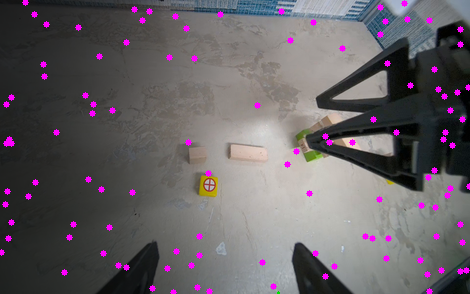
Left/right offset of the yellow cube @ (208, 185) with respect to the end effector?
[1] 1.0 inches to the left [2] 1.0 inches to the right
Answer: [1]
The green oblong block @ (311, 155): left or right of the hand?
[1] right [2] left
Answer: [1]
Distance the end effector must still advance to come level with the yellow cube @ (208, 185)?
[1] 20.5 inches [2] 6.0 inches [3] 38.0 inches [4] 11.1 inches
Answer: [2]
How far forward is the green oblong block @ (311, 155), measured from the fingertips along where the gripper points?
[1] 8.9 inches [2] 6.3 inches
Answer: [1]
